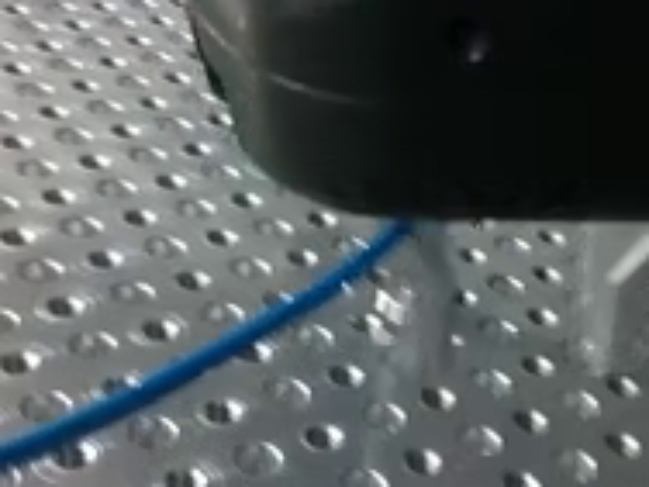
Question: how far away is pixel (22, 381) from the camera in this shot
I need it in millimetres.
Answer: 204 millimetres.

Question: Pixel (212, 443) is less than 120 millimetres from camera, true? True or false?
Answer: False.

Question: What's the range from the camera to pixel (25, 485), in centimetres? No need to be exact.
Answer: 18 centimetres.

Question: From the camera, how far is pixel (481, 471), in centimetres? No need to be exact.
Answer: 20 centimetres.

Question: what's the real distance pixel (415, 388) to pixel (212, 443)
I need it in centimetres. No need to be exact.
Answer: 5 centimetres.

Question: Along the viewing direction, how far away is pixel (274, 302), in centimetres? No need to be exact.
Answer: 24 centimetres.

